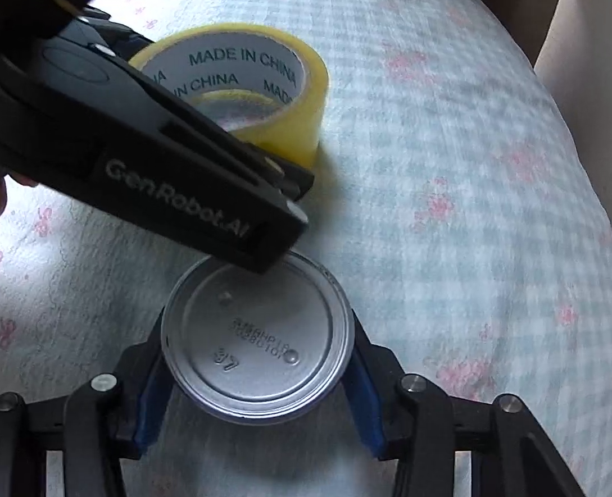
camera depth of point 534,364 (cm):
13
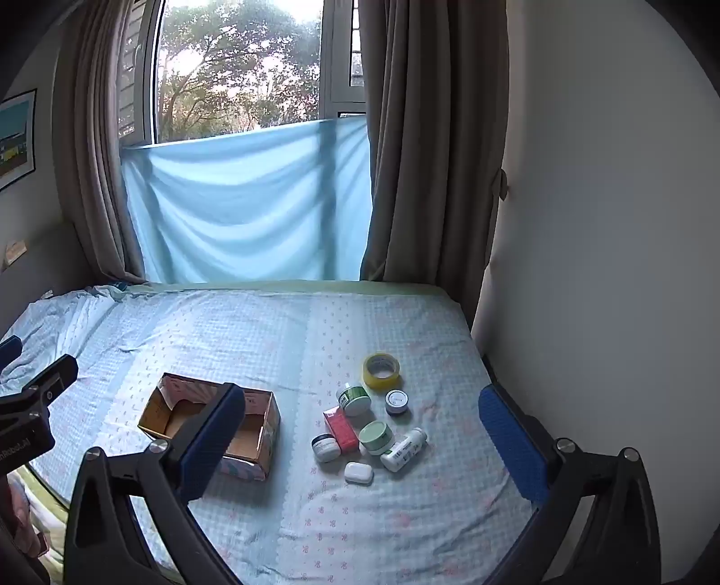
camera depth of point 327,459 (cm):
50
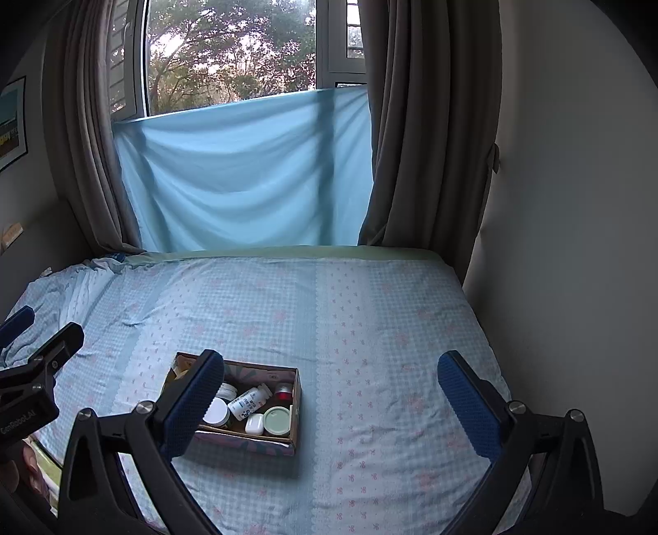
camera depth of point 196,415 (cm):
8
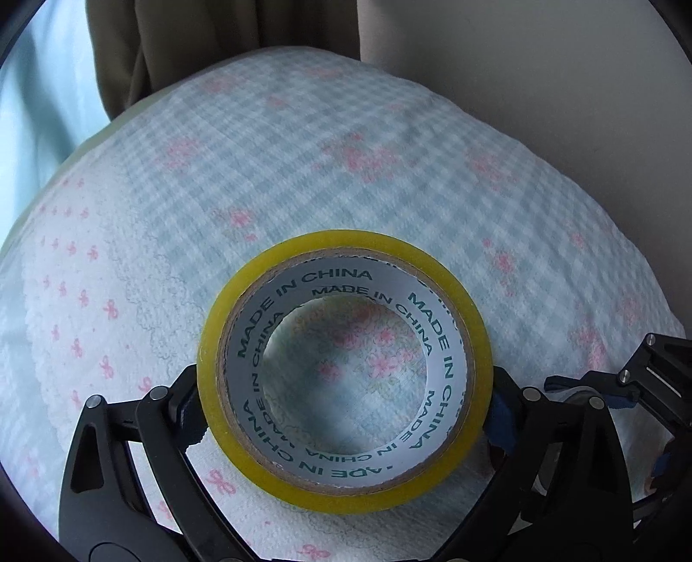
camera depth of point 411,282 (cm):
9
